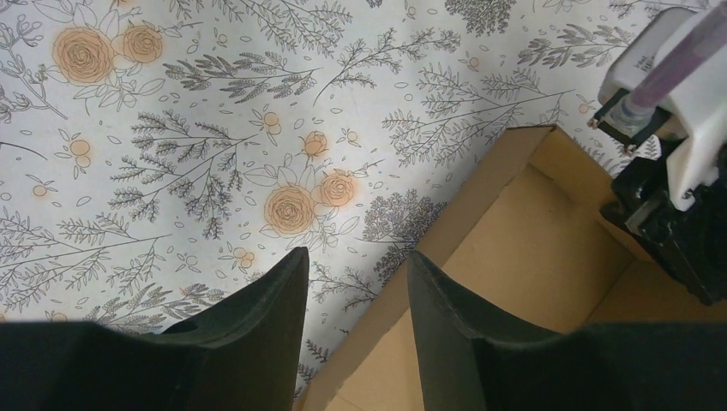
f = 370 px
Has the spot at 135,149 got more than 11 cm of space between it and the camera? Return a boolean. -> true
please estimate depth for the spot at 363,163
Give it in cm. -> 29.5 cm
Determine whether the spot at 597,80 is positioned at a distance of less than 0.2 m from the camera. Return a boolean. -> false
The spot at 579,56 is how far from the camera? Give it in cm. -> 31.1 cm
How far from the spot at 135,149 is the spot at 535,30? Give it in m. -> 0.331 m
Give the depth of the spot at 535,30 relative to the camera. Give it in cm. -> 30.3 cm
